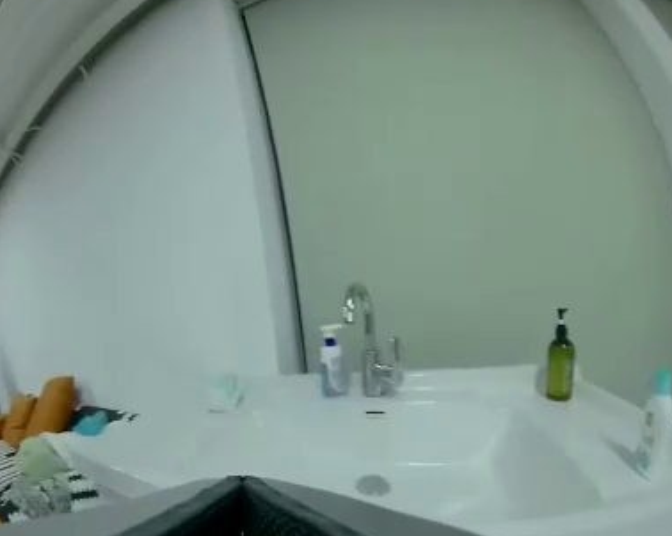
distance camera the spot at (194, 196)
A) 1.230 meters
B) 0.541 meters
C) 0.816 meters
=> C
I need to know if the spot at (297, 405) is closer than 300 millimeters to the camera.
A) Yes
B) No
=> B
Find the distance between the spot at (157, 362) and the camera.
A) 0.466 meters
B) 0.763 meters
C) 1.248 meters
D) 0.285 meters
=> B
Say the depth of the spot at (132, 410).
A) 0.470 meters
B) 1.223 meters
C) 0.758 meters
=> C
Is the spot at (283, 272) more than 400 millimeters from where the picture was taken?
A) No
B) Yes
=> B
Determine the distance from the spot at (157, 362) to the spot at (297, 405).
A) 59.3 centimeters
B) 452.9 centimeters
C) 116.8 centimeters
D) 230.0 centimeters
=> A
